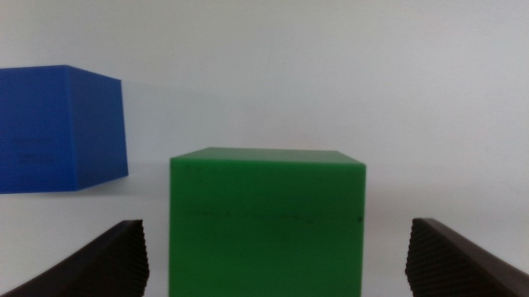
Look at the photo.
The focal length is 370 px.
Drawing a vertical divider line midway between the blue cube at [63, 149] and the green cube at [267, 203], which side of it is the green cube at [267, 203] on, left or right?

right

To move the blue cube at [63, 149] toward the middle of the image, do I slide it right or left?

right

